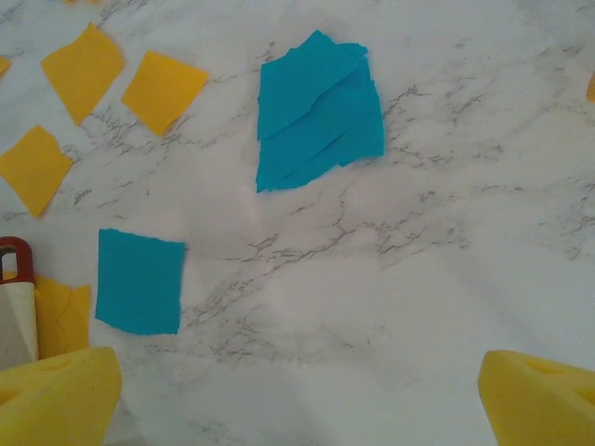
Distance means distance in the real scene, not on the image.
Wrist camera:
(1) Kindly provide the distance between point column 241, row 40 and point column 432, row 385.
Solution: 22.9 centimetres.
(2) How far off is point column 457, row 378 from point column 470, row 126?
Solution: 12.9 centimetres.
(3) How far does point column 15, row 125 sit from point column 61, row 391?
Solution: 26.8 centimetres.
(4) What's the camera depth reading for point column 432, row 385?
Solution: 17.5 centimetres.
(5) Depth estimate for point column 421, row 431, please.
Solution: 17.2 centimetres.
